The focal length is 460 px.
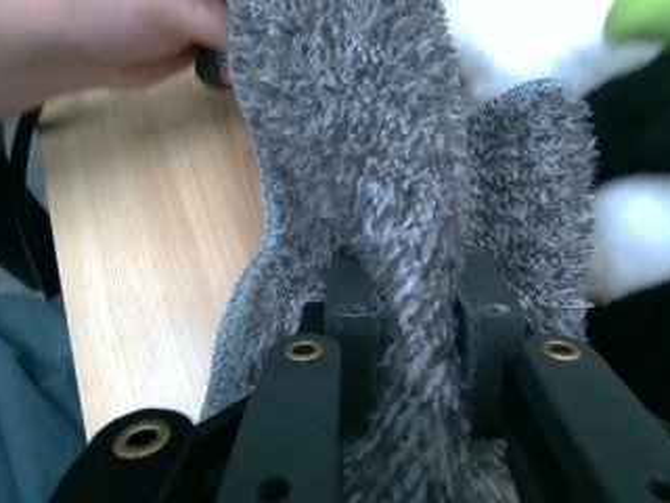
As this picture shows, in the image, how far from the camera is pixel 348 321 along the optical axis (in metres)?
0.08

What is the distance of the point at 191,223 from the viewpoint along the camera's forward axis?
0.858ft

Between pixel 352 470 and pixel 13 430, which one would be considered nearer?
pixel 352 470

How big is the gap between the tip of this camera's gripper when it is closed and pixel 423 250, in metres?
0.03

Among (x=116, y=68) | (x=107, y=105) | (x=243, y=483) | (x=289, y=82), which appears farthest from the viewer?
(x=107, y=105)

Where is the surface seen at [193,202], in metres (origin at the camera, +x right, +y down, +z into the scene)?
(-0.080, -0.028, 0.267)

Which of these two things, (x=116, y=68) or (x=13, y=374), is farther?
(x=13, y=374)

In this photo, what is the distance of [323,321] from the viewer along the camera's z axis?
85mm

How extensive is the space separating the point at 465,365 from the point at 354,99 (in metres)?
0.06

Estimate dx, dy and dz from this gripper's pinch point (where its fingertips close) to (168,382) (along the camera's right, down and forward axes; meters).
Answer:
(-0.097, 0.057, 0.115)

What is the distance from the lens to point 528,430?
0.07 metres

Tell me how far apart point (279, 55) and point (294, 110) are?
0.01 m

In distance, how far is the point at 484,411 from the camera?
77 mm

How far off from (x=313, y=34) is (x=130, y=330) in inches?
7.67

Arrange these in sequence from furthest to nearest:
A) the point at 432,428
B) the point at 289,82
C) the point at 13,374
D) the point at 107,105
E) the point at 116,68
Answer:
the point at 107,105 → the point at 13,374 → the point at 116,68 → the point at 289,82 → the point at 432,428

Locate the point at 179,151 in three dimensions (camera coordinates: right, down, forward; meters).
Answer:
(-0.095, -0.061, 0.285)

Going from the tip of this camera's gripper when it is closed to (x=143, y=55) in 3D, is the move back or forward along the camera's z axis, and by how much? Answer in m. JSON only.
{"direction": "forward", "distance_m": 0.105}

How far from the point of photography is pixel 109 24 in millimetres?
205

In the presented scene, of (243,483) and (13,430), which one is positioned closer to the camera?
(243,483)

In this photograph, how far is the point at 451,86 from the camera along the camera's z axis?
93mm

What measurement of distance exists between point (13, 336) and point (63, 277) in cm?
5.7

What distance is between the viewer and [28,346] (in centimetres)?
28.2

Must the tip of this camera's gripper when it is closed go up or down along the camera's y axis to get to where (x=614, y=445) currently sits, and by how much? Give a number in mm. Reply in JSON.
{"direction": "down", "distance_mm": 16}

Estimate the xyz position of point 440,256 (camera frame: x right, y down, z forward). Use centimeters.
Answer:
(2.1, 0.1, 8.7)

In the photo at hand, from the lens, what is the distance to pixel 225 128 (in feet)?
0.93

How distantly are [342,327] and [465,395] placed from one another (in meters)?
0.03
